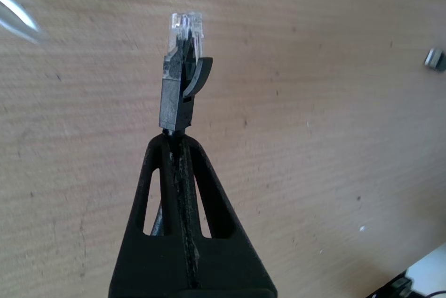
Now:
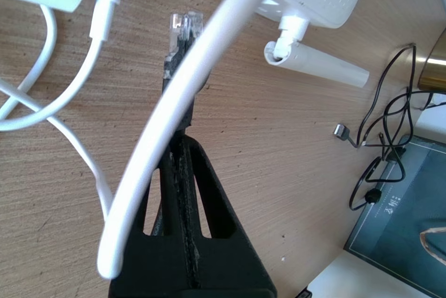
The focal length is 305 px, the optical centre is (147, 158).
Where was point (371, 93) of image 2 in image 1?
out of view
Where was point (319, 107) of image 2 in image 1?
[398, 23]
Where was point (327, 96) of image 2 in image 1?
[410, 8]
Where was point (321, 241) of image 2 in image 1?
[419, 213]
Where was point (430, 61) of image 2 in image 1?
out of view
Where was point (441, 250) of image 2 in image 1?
out of view
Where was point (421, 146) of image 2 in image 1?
out of view
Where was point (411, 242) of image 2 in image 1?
out of view
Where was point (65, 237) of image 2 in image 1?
[54, 154]
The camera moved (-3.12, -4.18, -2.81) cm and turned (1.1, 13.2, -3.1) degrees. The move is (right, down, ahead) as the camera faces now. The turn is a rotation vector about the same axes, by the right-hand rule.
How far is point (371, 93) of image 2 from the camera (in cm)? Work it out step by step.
Match in image 1: out of view, so can't triangulate
Depth by eye ≈ 41.7 cm
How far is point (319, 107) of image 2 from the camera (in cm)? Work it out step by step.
Match in image 1: (398, 23)
Lens distortion: too large to triangulate
Depth by eye ≈ 31.6 cm
